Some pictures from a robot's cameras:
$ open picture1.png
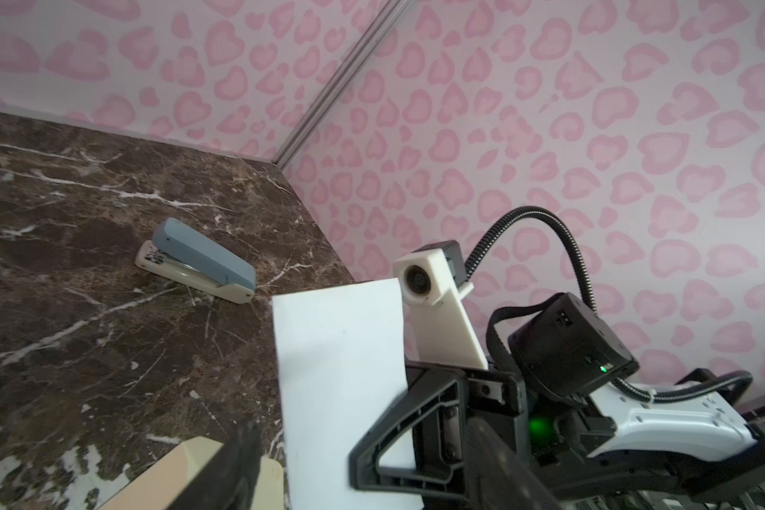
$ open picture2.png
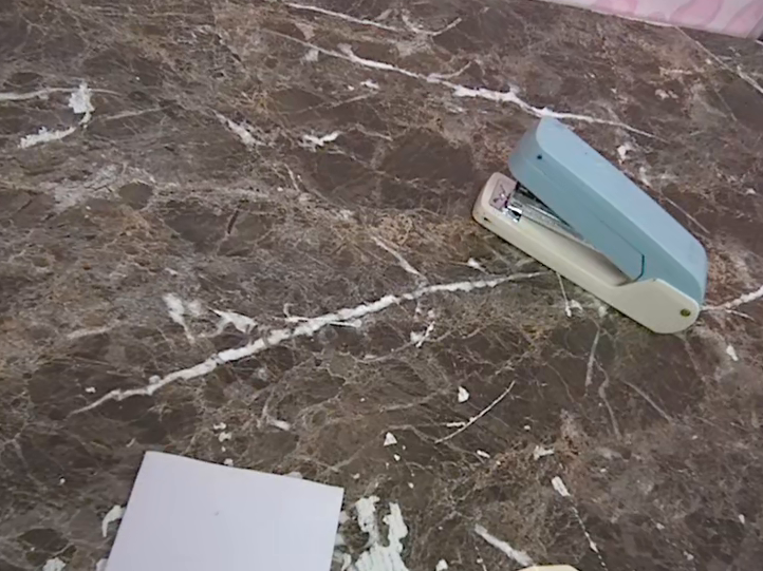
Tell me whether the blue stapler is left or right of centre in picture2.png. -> right
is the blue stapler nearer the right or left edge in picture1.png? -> left
